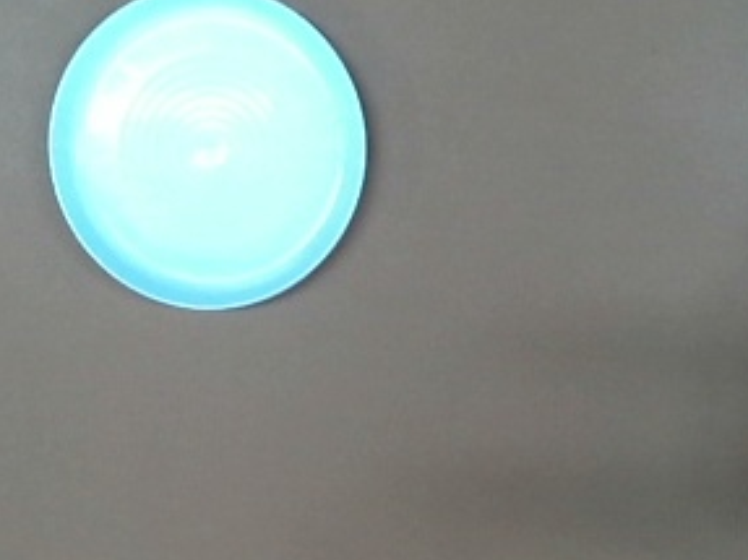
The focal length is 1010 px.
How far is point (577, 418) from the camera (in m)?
0.626
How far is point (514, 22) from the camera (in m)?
0.584
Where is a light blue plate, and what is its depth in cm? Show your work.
Pixel: (207, 126)
Edges: (48, 147), (366, 147)
Apparent size = 366 − 48 = 318 px
Actual size ≈ 18.6 cm
Distance from the camera = focal length × actual size ÷ apparent size = 1010 × 18.6 ÷ 318 = 59.1 cm
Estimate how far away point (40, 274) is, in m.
0.620
